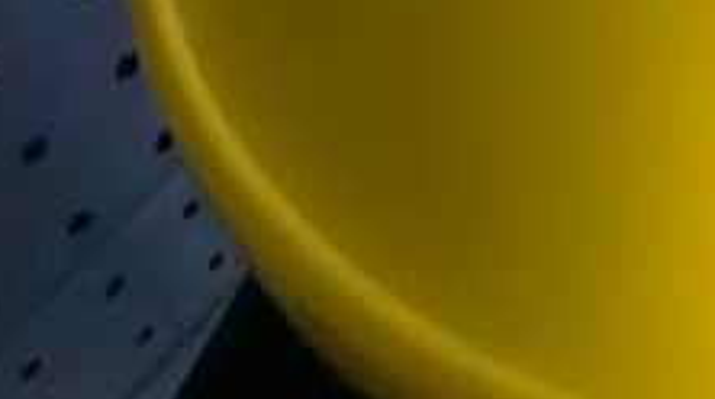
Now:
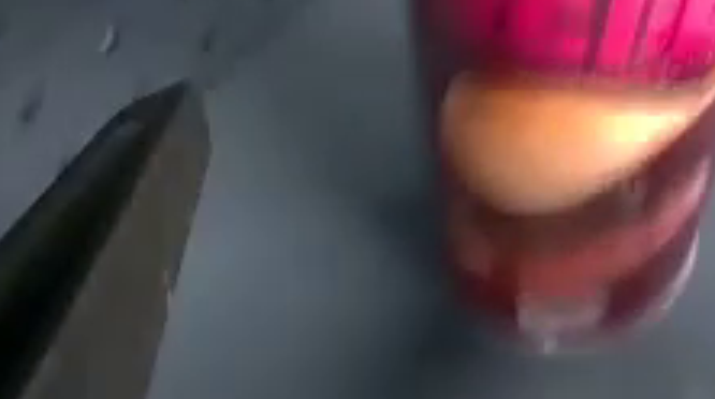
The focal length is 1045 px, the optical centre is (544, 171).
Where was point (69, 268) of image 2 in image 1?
on the gripper
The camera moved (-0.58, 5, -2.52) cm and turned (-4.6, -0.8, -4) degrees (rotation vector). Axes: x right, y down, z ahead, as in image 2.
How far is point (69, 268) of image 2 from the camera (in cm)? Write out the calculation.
Match in image 1: it moves with the camera, so can't triangulate
Depth ≈ 9.5 cm
